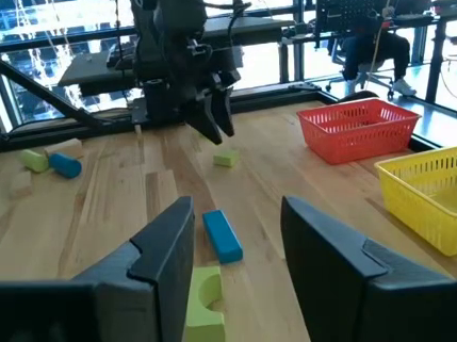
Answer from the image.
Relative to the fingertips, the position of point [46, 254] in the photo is lower.
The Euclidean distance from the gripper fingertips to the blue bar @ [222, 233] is 0.265 meters.
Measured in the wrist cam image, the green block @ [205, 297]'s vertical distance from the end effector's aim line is 0.165 meters down.
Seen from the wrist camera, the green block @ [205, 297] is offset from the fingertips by 0.012 meters left.
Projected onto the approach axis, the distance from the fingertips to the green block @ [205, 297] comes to 0.136 meters.
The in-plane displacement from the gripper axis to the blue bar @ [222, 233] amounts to 0.005 meters right and 0.154 meters down.
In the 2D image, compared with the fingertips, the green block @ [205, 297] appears lower.
